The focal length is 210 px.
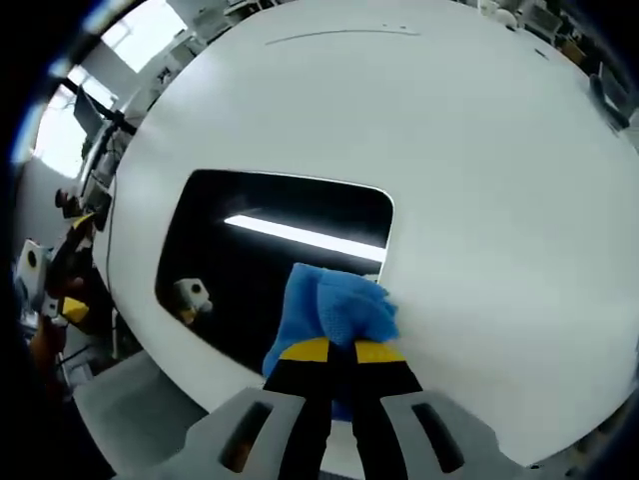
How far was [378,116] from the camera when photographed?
0.165 m

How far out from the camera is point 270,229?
157 millimetres

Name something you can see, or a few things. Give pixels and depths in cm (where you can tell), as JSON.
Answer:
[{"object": "dark mirror", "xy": [250, 261]}, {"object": "blue cleaning cloth", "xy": [334, 308], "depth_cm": 10.1}]

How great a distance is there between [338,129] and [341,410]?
0.211 m

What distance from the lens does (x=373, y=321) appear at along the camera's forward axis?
0.101 metres

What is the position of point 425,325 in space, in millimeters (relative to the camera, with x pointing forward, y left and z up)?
(123, -62, -54)

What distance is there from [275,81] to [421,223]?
0.258m

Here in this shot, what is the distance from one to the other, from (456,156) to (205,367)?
29.5 centimetres

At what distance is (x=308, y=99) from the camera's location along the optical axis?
18.8 cm

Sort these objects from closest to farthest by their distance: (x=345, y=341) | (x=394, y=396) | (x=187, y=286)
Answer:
(x=394, y=396)
(x=345, y=341)
(x=187, y=286)

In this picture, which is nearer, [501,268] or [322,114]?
[501,268]

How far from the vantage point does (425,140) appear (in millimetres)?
151

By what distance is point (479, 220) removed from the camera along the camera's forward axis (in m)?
0.129

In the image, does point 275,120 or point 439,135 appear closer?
point 439,135

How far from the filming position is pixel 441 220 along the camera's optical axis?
5.33 inches

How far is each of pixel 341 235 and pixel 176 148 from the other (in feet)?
0.976

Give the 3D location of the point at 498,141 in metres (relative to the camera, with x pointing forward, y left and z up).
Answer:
(0.136, -0.158, 0.098)

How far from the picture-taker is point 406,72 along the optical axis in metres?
0.174
